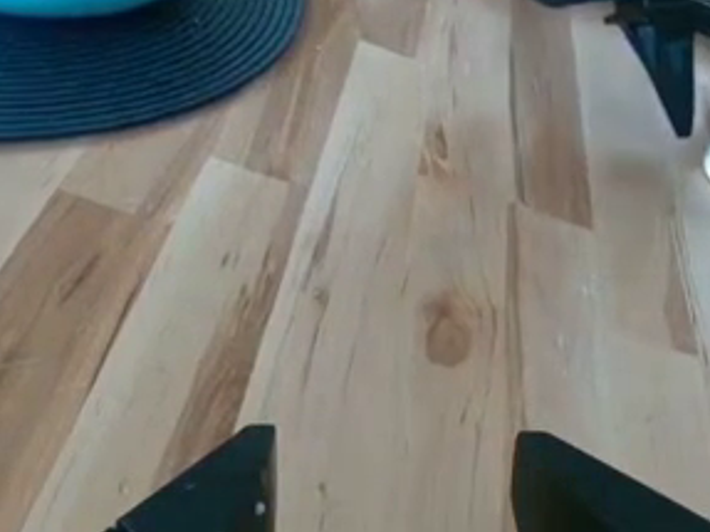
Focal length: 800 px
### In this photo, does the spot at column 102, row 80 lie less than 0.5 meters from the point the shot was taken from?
yes

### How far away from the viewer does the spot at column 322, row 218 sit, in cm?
approx. 33.1 centimeters

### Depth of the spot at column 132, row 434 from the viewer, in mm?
approx. 233 millimeters

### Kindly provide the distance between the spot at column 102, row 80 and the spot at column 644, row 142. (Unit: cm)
approx. 30.0 centimeters

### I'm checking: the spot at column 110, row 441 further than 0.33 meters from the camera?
no

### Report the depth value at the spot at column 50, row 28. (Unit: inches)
approx. 14.3 inches

